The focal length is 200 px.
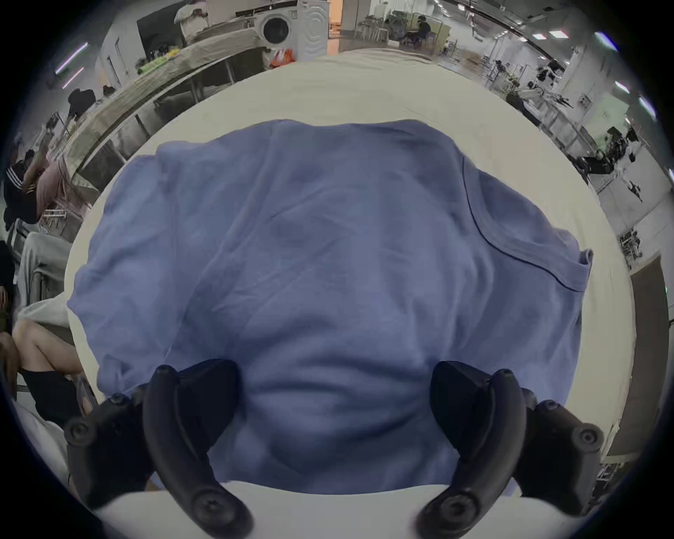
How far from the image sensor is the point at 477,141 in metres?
0.174

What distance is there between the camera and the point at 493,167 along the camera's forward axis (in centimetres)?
15.5

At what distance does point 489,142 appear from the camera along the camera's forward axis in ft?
0.589

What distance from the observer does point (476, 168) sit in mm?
143

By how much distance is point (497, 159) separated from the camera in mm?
165

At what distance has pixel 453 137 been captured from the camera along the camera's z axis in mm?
167

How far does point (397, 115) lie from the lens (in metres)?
0.171
